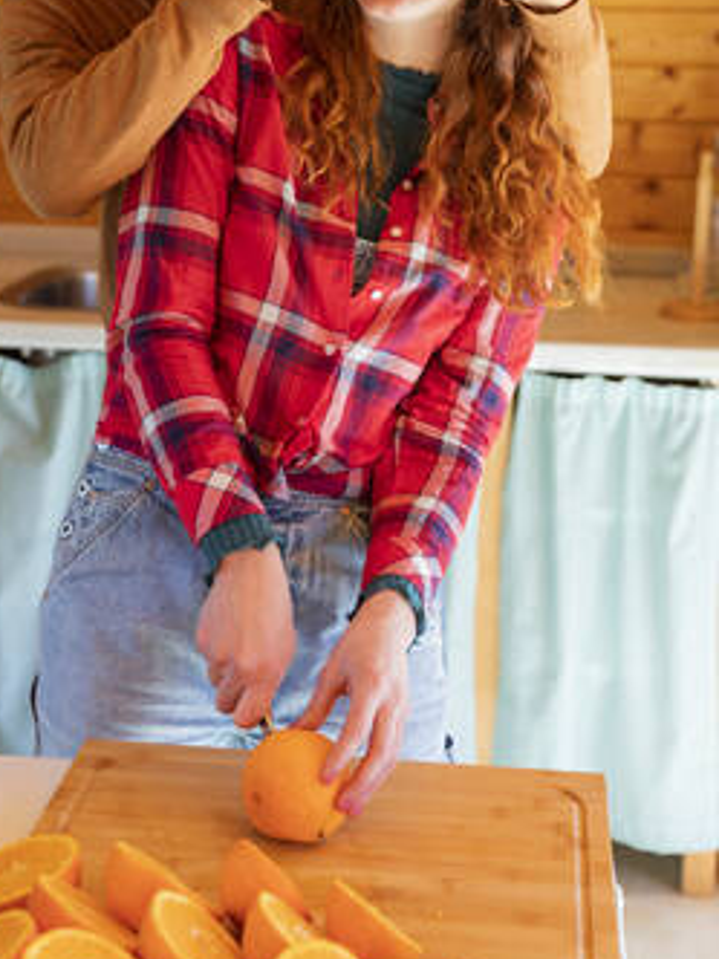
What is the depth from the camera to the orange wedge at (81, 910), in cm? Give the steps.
Edge pixels: (30, 910), (132, 935)
Physical span across the line of sight ≈ 5.8 cm
Span in pixels = sqrt((132 - 30)^2 + (935 - 910)^2) = 105 px
Focal length ≈ 1590 px
Depth = focal length * physical span / span in pixels = 1590 * 5.8 / 105 = 87.8 cm
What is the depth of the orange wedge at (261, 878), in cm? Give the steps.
Edge pixels: (218, 894), (302, 894)
Physical span across the line of sight ≈ 4.8 cm
Span in pixels = 302 - 218 = 84 px
Depth = focal length * physical span / span in pixels = 1590 * 4.8 / 84 = 90.9 cm
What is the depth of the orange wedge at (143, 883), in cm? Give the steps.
Edge pixels: (113, 846), (202, 903)
Physical span across the line of sight ≈ 6.0 cm
Span in pixels = sqrt((202 - 113)^2 + (903 - 846)^2) = 106 px
Depth = focal length * physical span / span in pixels = 1590 * 6.0 / 106 = 90.0 cm
